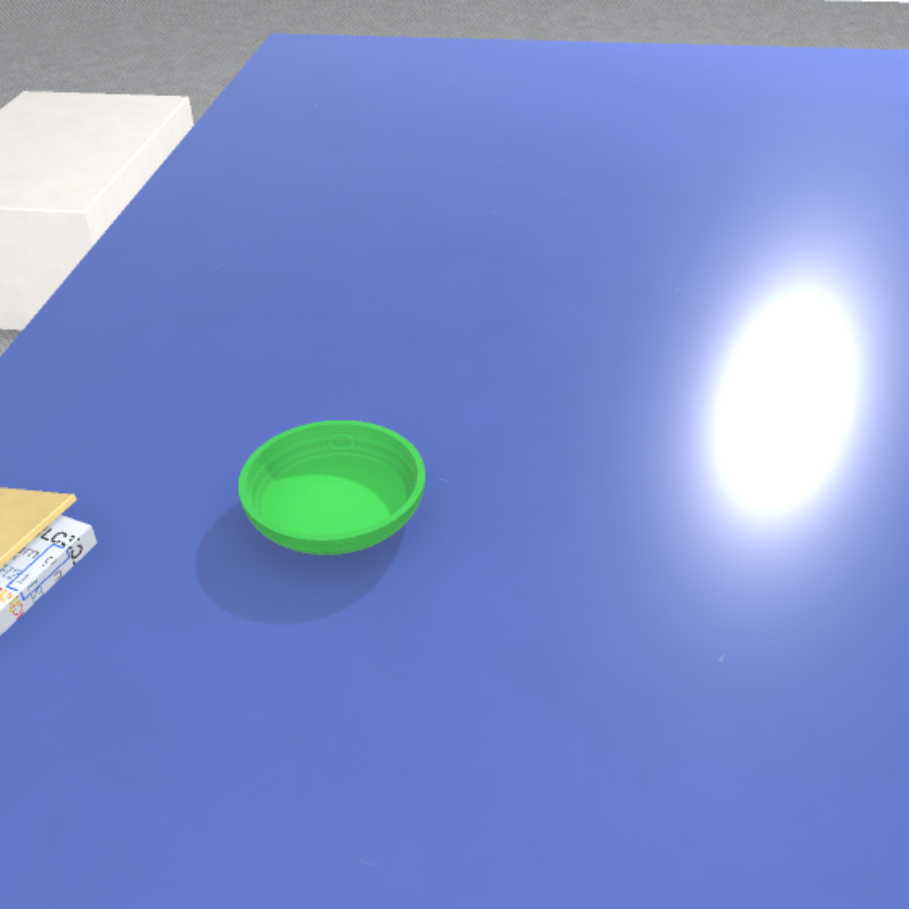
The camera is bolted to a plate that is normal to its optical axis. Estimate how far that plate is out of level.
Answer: about 51 degrees
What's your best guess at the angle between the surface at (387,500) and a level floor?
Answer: about 0 degrees
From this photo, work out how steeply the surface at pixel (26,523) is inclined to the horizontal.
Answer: about 13 degrees
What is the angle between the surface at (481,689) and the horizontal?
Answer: about 0 degrees
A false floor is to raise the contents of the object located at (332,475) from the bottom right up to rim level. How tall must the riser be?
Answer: about 1.9 cm
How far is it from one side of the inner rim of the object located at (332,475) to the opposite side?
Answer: about 10.1 cm
